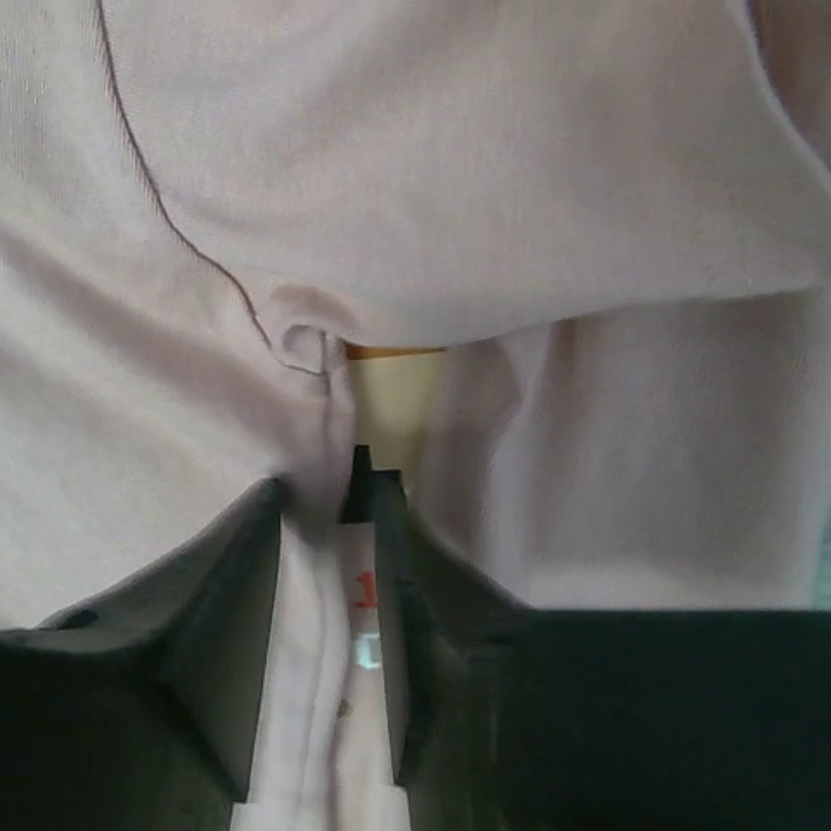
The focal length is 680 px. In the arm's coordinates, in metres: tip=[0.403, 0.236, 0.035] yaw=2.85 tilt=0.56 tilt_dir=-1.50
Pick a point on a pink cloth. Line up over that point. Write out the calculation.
Pink cloth: at (99, 234)
Going straight down, the gripper lands at: (328, 491)
Offset right in the image: about -0.051 m
Offset up in the image: about 0.055 m
Image right, in the arm's axes = (cos(yaw), sin(yaw)) = (cos(2.85), sin(2.85)) = (-0.958, 0.287)
Image up, in the arm's axes = (-sin(yaw), cos(yaw)) = (-0.287, -0.958)
Move = offset right * image right + offset up * image up = -0.051 * (-0.958, 0.287) + 0.055 * (-0.287, -0.958) = (0.033, -0.067) m
Goal = tip + move = (0.403, 0.236) + (0.033, -0.067) = (0.436, 0.169) m
Length of the move = sqrt(0.033^2 + (-0.067)^2) = 0.075 m
Lined up before moving (within 0.02 m)? 0.075 >= 0.02, so no
